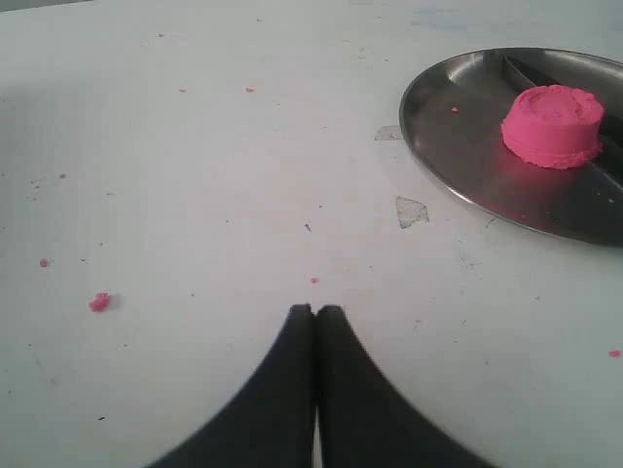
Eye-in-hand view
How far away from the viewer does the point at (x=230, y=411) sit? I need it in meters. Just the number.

0.072

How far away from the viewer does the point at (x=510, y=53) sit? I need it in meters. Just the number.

0.455

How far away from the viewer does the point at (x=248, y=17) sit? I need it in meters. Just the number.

0.611

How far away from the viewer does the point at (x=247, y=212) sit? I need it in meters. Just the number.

0.349

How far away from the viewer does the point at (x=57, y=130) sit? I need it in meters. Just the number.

0.433

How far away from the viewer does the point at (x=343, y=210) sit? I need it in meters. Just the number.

0.347

